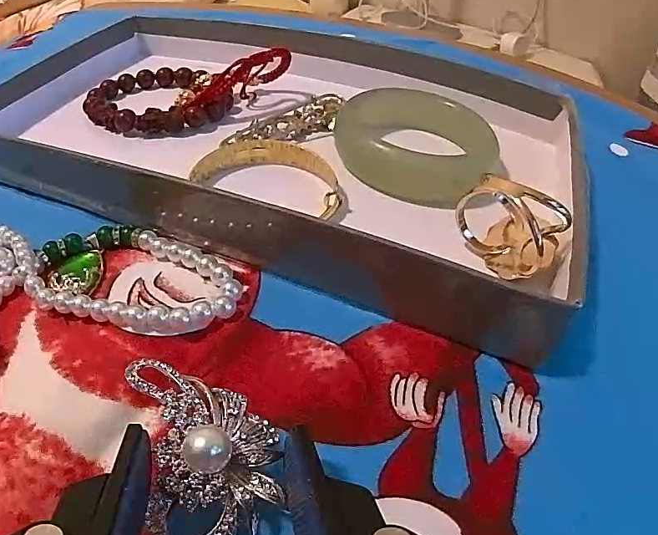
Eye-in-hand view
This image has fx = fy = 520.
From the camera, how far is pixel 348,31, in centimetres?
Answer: About 36.2 centimetres.
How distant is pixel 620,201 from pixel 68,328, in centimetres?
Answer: About 26.4 centimetres.
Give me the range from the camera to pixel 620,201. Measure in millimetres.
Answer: About 241 millimetres.
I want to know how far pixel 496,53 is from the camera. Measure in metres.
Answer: About 0.386 metres.
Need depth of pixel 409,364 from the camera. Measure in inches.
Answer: About 6.2 inches.
